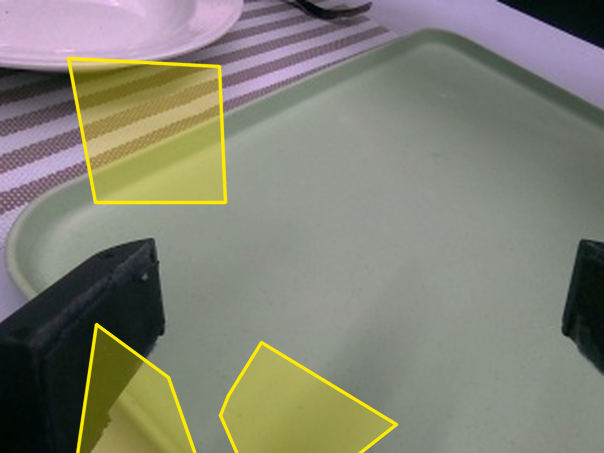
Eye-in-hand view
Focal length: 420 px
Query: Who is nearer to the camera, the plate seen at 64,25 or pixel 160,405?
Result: Pixel 160,405.
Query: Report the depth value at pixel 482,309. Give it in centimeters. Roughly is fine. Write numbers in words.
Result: Eighteen centimetres.
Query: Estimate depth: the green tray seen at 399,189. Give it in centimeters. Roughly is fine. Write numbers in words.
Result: Twenty-three centimetres.
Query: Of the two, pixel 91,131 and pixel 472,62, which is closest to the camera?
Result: Pixel 91,131.
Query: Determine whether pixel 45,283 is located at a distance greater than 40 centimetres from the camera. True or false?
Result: False.
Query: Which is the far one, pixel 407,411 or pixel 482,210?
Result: Pixel 482,210.
